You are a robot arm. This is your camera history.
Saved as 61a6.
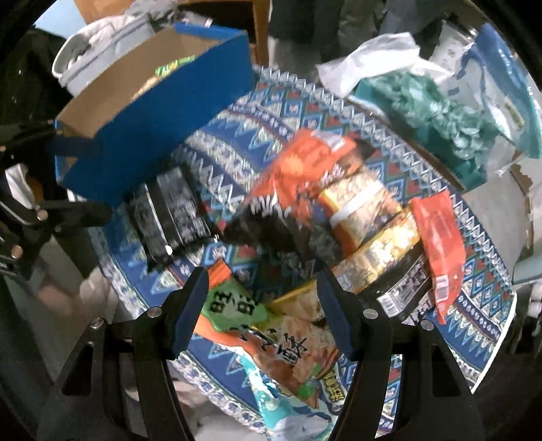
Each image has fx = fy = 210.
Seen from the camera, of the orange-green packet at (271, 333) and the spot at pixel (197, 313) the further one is the orange-green packet at (271, 333).
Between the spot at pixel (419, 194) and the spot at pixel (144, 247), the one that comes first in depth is the spot at pixel (144, 247).
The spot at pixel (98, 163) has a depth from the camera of 18.5 centimetres.
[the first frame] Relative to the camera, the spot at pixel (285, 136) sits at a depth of 25.7 centimetres.
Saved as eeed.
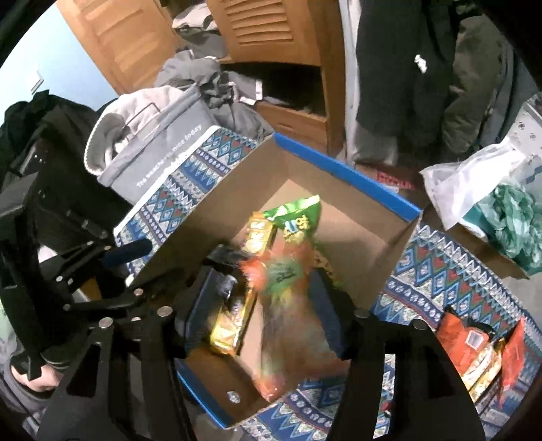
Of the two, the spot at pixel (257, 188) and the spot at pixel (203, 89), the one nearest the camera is the spot at pixel (257, 188).
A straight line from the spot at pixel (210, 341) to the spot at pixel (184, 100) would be 51.8 centimetres long.
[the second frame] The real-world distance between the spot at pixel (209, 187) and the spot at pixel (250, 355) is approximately 33.7 centimetres.
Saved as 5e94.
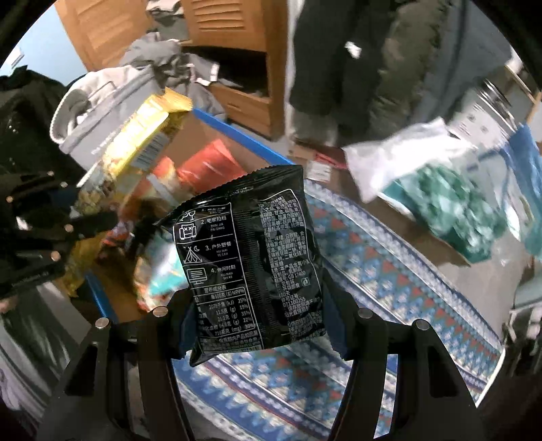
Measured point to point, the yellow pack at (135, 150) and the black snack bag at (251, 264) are 11.4 centimetres apart.
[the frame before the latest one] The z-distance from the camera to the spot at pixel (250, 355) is 25.6 centimetres.
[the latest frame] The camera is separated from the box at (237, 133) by 27.1 centimetres.
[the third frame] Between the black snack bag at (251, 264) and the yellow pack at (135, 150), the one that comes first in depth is the black snack bag.
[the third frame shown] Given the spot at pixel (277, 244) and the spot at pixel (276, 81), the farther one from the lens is the spot at pixel (276, 81).
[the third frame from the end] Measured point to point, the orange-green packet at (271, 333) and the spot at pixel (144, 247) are 14.9 centimetres apart.
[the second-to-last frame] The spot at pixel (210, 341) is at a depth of 26.2 centimetres.
